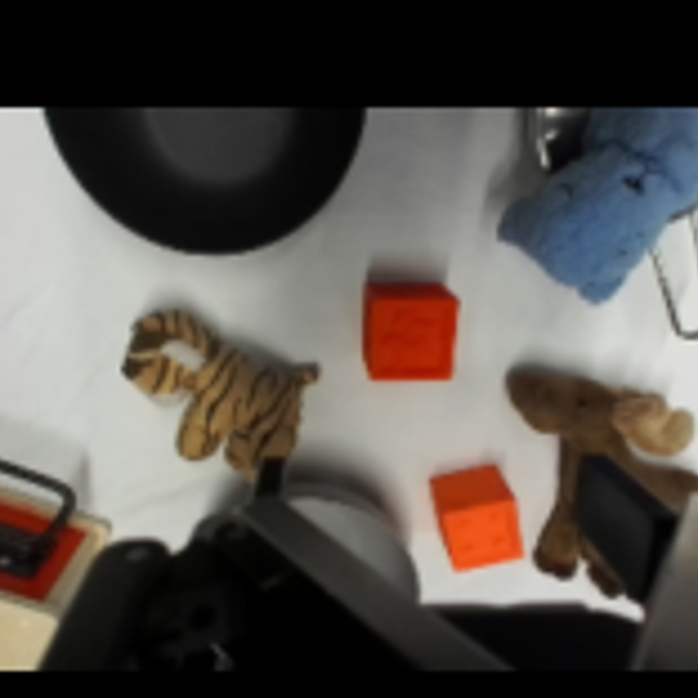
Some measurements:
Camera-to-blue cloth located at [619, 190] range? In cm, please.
Approx. 30.1 cm.
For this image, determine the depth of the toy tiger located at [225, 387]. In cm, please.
Approx. 36.2 cm.
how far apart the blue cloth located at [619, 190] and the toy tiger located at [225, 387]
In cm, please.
Approx. 25.8 cm.
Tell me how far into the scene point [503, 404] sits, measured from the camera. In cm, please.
Approx. 43.6 cm.
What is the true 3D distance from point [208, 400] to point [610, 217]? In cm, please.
Approx. 26.2 cm.
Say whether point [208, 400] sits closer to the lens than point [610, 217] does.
No.
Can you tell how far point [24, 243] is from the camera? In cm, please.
Approx. 37.5 cm.
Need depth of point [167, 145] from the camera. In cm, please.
Approx. 36.2 cm.
